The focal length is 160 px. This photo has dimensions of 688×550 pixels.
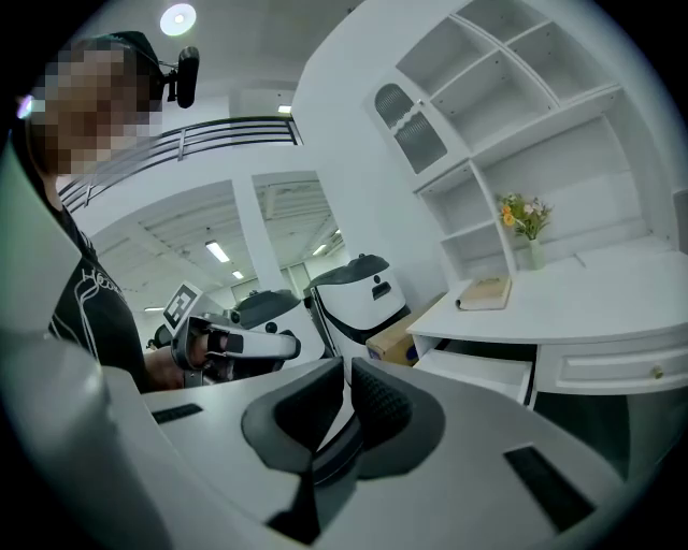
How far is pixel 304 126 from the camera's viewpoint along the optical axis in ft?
5.909

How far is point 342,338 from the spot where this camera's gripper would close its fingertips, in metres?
0.958

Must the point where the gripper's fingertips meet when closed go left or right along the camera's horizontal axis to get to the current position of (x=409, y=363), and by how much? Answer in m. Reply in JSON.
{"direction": "right", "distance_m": 0.303}

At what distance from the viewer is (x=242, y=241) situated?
10.358ft

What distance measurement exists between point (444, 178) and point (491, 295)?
0.531m

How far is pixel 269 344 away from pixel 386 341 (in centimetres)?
64.8

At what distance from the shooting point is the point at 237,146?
1.629m

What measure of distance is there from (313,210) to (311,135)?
1596 millimetres

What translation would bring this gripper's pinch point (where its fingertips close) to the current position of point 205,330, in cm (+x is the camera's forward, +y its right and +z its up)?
(4.9, -16.2, -1.4)

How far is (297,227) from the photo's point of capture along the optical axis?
3.711 m

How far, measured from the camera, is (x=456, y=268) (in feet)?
2.497

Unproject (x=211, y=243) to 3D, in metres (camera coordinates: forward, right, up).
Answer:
(2.192, -2.195, 0.518)

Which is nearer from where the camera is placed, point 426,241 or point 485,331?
point 485,331

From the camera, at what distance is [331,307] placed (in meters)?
1.035

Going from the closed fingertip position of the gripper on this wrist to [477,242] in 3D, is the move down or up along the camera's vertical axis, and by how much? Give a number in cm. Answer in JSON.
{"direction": "up", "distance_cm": 23.3}

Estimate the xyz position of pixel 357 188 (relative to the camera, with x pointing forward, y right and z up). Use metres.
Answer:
(1.419, 0.116, 0.815)

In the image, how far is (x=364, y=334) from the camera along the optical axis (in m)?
0.937

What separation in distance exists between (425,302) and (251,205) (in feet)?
6.143

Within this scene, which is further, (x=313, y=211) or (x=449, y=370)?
(x=313, y=211)

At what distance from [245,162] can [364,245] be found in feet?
5.479

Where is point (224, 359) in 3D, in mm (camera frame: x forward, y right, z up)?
(164, -153, -107)

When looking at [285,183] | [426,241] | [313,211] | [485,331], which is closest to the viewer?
[485,331]

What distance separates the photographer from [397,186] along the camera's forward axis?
1071 millimetres

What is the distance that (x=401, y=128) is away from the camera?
0.625 meters

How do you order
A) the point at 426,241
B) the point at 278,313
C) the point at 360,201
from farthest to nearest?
the point at 360,201 → the point at 426,241 → the point at 278,313

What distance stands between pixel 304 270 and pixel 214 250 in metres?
2.806

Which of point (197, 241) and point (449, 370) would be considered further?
point (197, 241)
